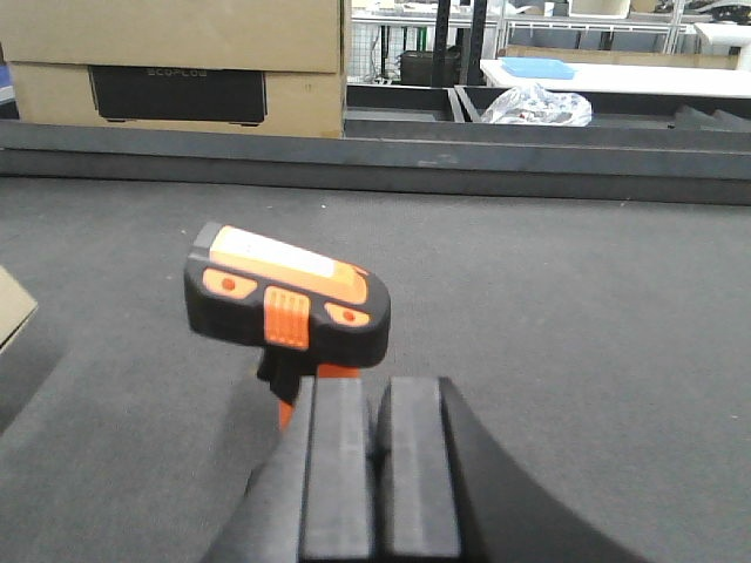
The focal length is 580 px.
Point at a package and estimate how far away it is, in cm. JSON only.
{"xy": [522, 104], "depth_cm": 150.8}
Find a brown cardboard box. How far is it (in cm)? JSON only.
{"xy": [17, 304], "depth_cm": 43.4}
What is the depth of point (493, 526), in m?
0.07
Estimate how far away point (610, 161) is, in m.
0.83
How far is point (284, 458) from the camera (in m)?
0.09
